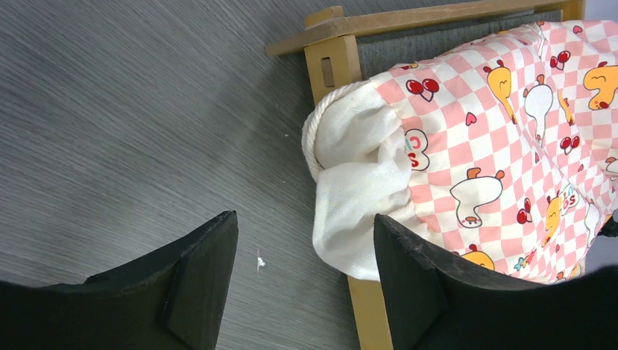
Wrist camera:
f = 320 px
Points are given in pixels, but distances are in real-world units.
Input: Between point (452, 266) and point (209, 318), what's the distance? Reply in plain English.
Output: Roughly 3.0 inches.
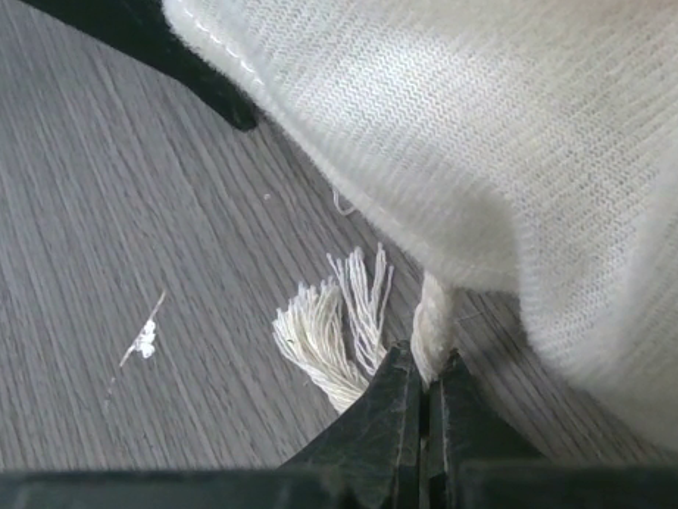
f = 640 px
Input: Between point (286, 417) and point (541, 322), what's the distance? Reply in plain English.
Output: Roughly 3.9 inches.
